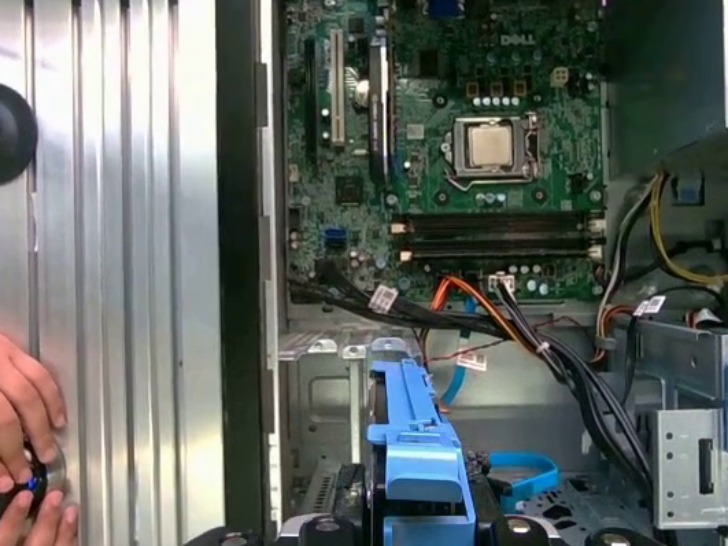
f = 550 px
the depth at the blue-railed disk seen at (414, 454)?
Answer:
13.5 cm.
Estimate depth: pixel (244, 157).
Answer:
26.7 cm.
Pixel (288, 472) is how far from the camera?
Answer:
39.8 cm.
Work out whether pixel (383, 467) or pixel (560, 445) is the more distant one.
Answer:
Pixel (560, 445).
What's the range from the camera to pixel (480, 91)?
Answer:
41.5 cm.
